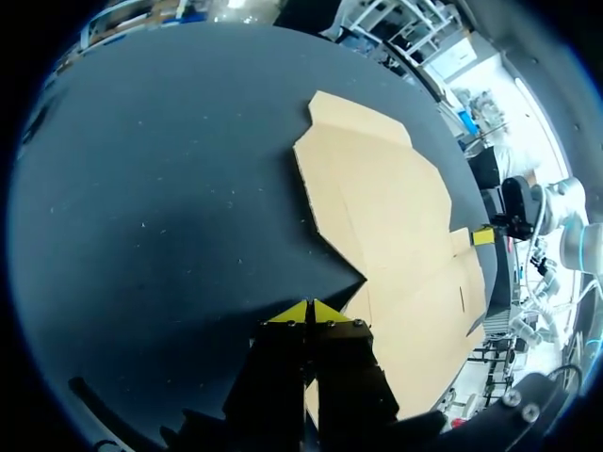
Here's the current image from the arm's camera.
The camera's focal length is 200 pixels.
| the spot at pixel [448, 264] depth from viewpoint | 221 mm. |
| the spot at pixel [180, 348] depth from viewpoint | 77 mm. |
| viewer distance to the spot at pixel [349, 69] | 252 mm. |
